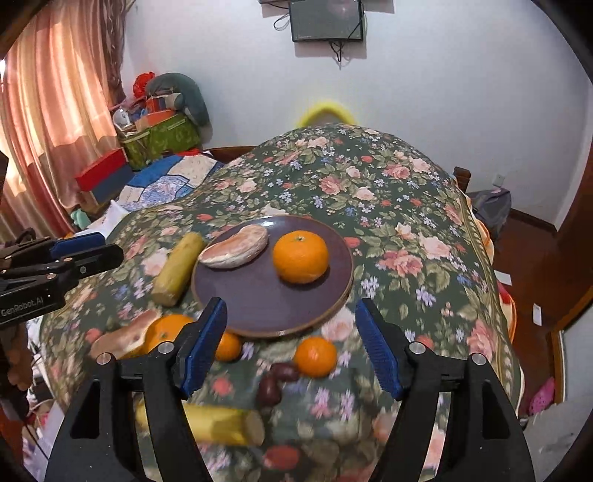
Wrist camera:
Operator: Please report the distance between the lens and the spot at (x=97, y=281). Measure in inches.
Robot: 11.8 inches
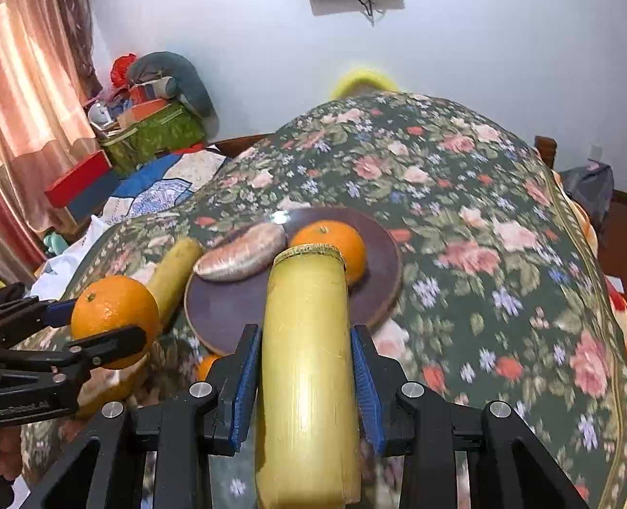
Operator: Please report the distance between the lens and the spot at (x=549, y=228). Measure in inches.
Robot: 10.8 inches
